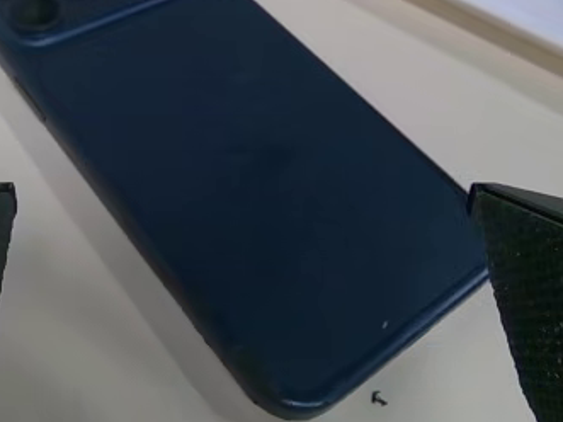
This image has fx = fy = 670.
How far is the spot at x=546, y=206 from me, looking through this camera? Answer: about 9 centimeters
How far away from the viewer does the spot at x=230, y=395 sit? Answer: about 14 centimeters
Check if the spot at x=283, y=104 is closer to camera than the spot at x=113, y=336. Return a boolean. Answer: false
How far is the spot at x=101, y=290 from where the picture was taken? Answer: about 15 centimeters
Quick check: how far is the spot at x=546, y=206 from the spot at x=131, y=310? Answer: about 9 centimeters
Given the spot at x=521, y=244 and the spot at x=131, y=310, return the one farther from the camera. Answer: the spot at x=131, y=310
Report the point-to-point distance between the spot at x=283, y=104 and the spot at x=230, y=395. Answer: about 8 centimeters
